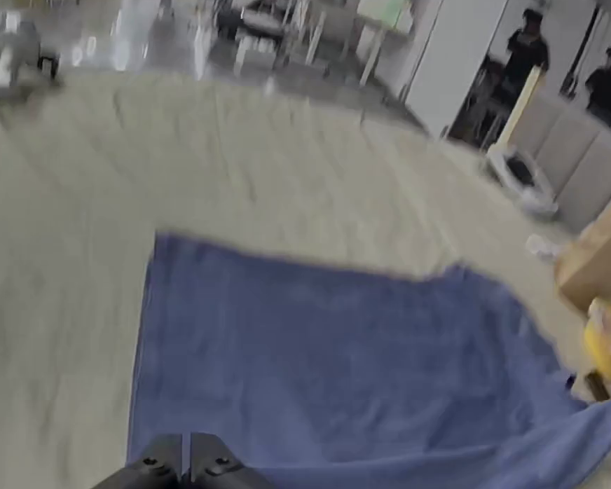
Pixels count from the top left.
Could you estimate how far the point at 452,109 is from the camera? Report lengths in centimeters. 292.8 cm
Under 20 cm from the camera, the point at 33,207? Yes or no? no
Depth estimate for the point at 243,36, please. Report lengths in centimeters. 358.7 cm
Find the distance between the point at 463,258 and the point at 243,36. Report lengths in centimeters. 363.3 cm
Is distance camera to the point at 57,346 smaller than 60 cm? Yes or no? yes
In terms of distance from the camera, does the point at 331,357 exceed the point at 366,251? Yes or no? no
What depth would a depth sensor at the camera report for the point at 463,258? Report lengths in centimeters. 71.2 cm
